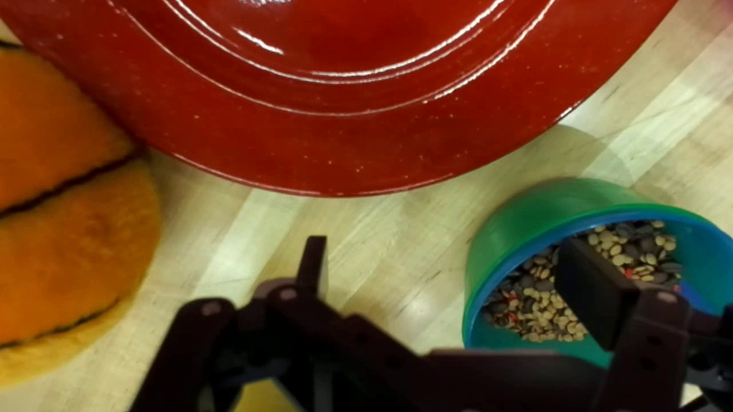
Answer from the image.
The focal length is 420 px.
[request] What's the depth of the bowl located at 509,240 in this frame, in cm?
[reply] Maybe 18.4 cm.
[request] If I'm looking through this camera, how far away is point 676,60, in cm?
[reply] Approximately 18.6 cm.
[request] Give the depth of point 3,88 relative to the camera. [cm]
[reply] It's about 12.9 cm away.
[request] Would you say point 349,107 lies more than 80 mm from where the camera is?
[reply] yes
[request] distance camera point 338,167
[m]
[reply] 0.180 m.
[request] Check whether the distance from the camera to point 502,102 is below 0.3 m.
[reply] yes
